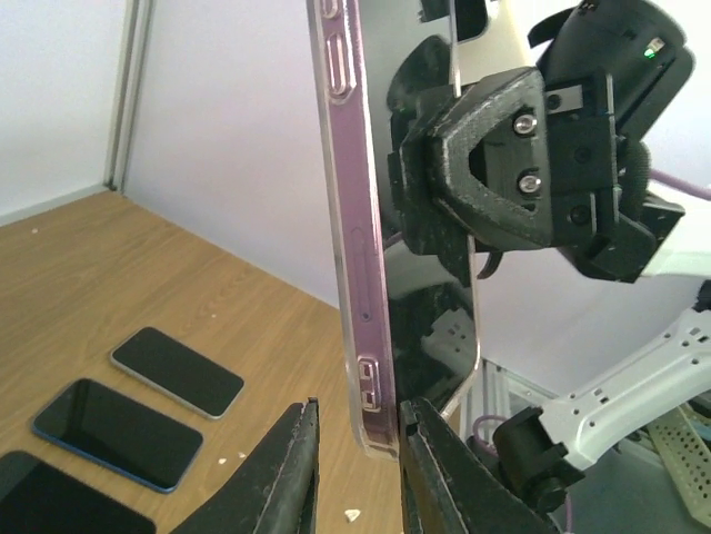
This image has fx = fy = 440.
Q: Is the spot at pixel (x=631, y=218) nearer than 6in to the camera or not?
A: no
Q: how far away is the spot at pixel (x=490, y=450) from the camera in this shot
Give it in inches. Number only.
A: 23.6
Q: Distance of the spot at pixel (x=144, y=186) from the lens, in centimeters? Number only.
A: 81.6
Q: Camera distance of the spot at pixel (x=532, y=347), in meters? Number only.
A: 0.776
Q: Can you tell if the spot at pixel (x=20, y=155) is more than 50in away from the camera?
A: no
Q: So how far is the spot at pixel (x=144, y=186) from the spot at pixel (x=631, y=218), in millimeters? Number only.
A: 801
